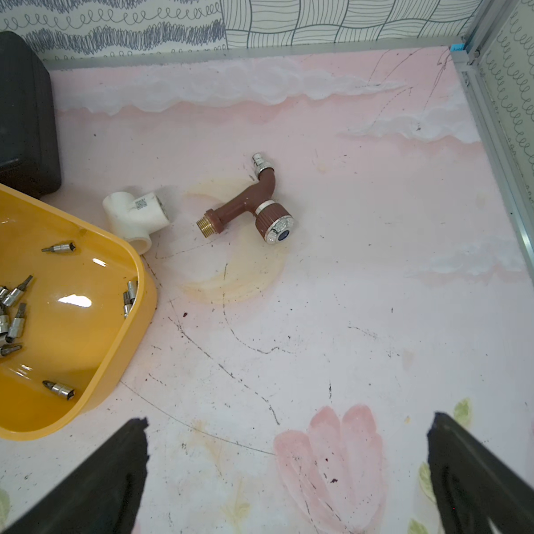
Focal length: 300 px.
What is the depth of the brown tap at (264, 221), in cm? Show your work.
Real size: about 7.2 cm
Edge pixels: (235, 197), (284, 238)
Size in the image = sqrt((284 - 235)^2 + (238 - 197)^2) = 64 px
Depth = focal length * real size / size in the image = 300 * 7.2 / 64 = 33.8 cm
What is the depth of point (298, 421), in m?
0.290
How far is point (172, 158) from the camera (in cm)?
37.8
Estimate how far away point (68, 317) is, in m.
0.312
